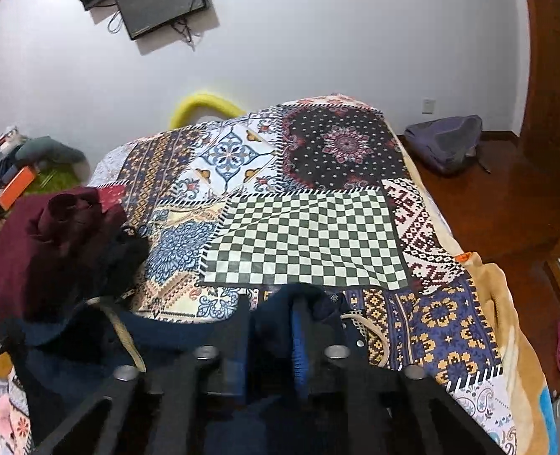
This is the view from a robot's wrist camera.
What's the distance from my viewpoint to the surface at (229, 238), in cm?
35.0 centimetres.
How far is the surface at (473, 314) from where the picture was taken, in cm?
20.2 centimetres.
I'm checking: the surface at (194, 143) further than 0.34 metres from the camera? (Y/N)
Y.
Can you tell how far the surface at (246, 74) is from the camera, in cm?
110.8 centimetres.
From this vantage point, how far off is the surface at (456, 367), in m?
0.165 metres.
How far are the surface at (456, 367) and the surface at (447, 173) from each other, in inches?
48.3 inches.
